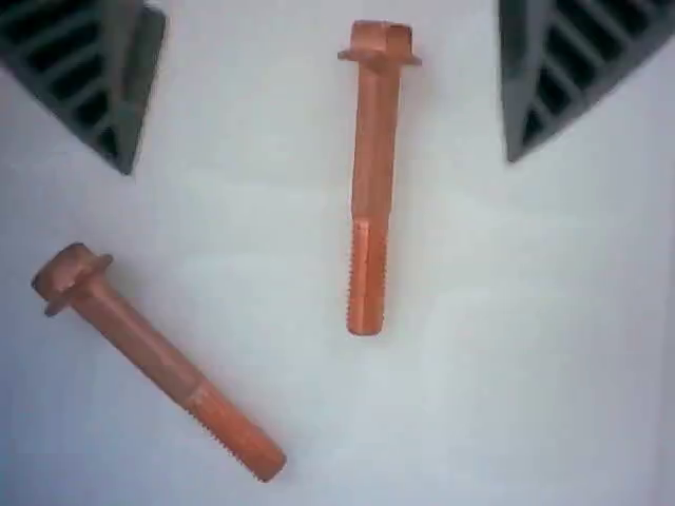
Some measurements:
What depth does the camera see the point at column 248, row 106 at? Tell me briefly.
=> Estimated at 0.277 m.
Let me know the depth of the point at column 140, row 215. Tell me briefly.
=> Maybe 0.270 m.
How far would I have to move to get from the point at column 560, row 177 to the point at column 140, row 215 in a straight line? Tell me briefly.
=> Estimated: 0.243 m.
